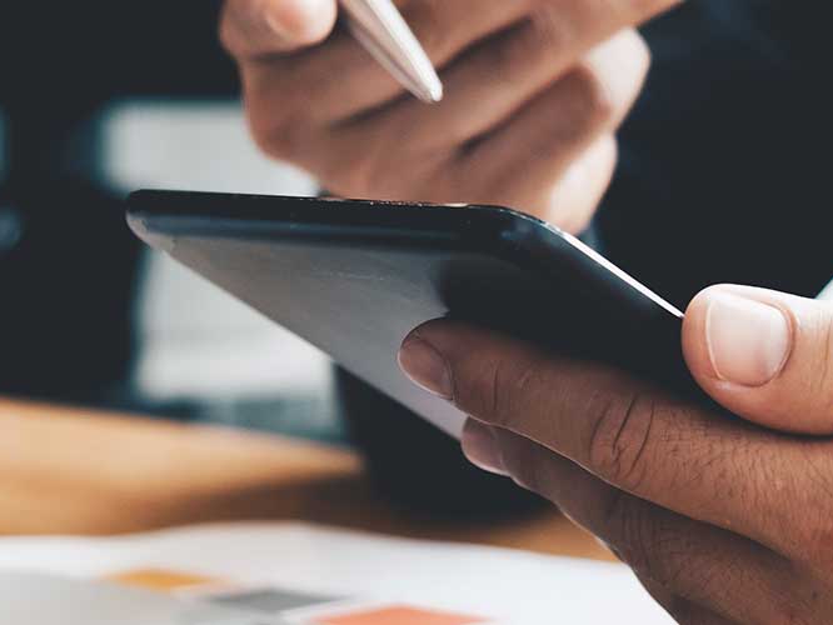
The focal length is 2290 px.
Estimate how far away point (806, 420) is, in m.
0.68
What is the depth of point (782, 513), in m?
0.68
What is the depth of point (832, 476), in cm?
67.8
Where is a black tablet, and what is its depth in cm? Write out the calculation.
Position in the image: (410, 280)
Endpoints: (133, 226), (676, 330)
Apparent size = sqrt((676 - 133)^2 + (330 - 226)^2) = 553 px
True size: about 16.0 cm
Distance = focal length * true size / apparent size = 2290 * 16.0 / 553 = 66.3 cm
